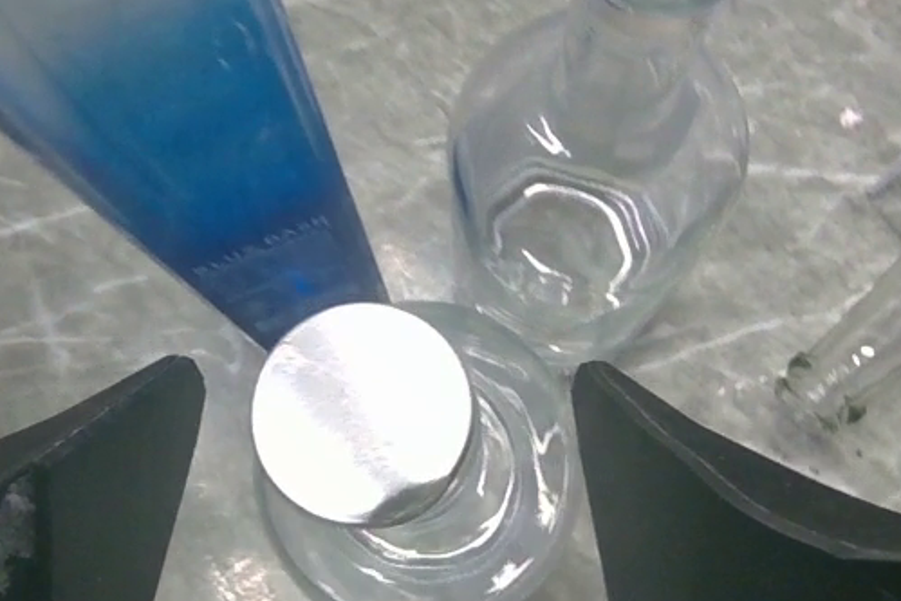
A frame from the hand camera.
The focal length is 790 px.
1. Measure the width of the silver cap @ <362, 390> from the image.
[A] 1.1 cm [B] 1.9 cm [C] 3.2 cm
C
